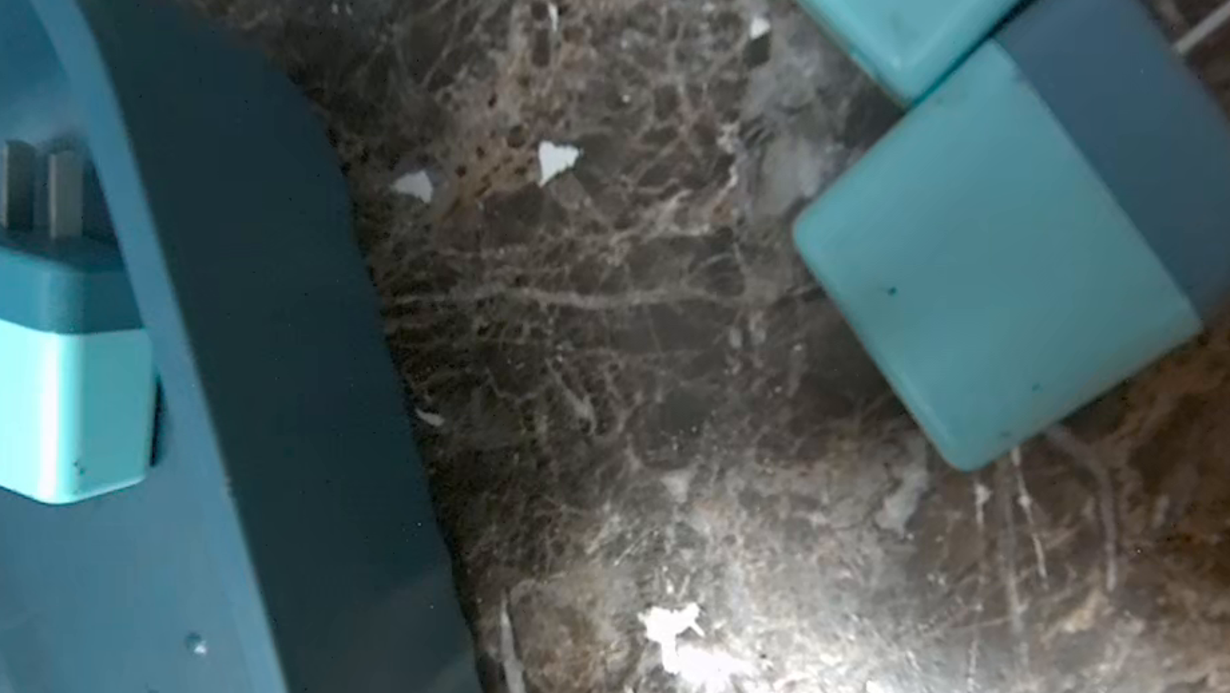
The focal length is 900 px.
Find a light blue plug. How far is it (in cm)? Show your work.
Pixel: (38, 377)
Endpoints: (18, 146), (45, 502)
Span in the image = √((45 − 18)² + (502 − 146)²) = 357 px
Actual span ≈ 6.5 cm
Depth = focal length × actual span ÷ span in the image = 900 × 6.5 ÷ 357 = 16.4 cm
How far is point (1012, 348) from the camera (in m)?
0.113
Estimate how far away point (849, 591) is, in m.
0.151
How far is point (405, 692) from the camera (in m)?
0.139
